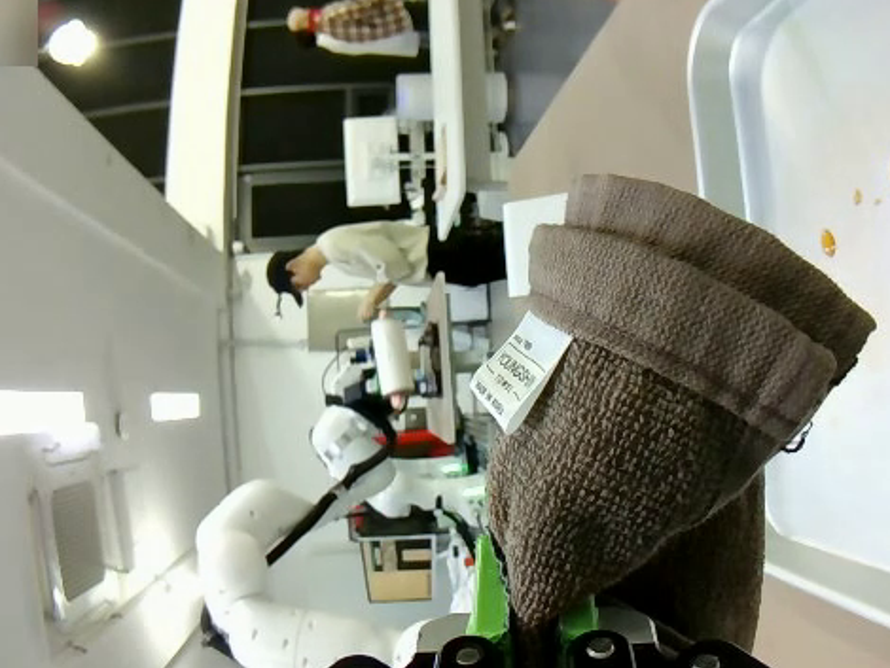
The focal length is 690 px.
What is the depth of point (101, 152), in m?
3.148
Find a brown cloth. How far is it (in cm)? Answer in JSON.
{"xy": [707, 352], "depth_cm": 10.5}
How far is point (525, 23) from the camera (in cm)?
382.0
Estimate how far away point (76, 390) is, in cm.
283.9
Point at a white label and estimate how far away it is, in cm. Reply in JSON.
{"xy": [514, 377], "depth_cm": 12.0}
